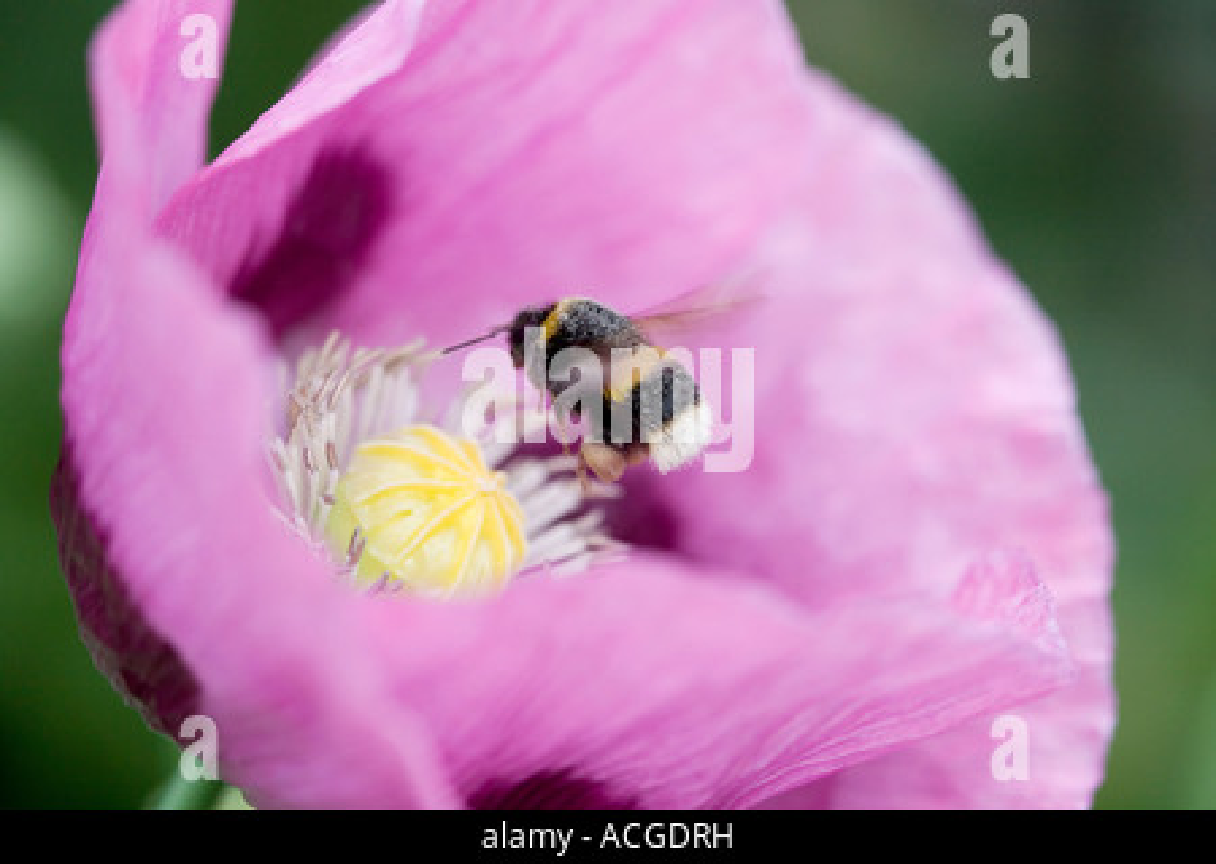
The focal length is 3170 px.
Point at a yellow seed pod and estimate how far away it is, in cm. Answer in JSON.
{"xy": [428, 517], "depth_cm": 23.4}
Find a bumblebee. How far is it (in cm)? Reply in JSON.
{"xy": [622, 384], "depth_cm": 23.7}
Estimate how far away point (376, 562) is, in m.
0.234
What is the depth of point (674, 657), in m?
0.179
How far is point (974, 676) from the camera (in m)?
0.191
